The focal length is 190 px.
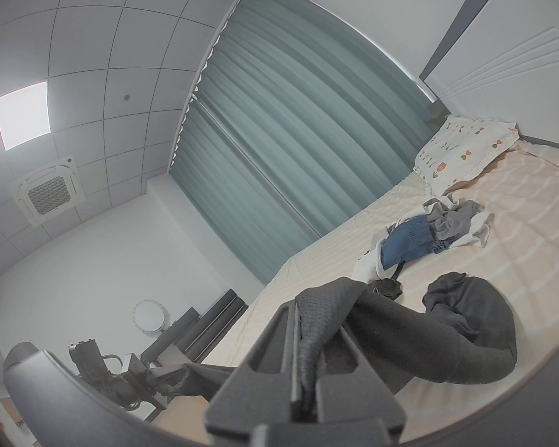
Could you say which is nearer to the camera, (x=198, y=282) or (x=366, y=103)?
(x=366, y=103)

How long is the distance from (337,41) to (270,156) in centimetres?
133.0

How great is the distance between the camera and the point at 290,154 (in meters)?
1.857

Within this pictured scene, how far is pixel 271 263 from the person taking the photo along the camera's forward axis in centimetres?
287.0

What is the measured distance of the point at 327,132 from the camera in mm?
1559

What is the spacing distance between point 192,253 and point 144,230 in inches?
37.57

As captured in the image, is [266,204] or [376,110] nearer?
[376,110]

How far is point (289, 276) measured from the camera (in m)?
1.493

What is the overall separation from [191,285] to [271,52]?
3394 millimetres

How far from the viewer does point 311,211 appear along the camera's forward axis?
2059 millimetres

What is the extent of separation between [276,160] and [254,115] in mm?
562

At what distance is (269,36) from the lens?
1.313 meters

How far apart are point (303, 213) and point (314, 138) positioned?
0.852 metres

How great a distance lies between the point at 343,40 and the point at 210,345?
377.2 cm

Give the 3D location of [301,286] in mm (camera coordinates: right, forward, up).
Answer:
(127, 1102, -386)

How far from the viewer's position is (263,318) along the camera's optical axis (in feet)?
3.655

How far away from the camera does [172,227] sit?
3079 mm

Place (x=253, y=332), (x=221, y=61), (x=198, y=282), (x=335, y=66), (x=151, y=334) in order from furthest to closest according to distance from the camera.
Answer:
(x=198, y=282) → (x=151, y=334) → (x=221, y=61) → (x=335, y=66) → (x=253, y=332)

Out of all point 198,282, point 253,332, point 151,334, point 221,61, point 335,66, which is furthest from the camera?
point 198,282

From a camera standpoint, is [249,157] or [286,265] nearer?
[286,265]

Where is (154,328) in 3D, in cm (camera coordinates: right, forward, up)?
(-183.2, 227.8, -154.8)

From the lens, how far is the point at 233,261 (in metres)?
3.175

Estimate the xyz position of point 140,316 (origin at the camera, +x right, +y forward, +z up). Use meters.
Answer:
(-2.036, 2.253, -1.379)
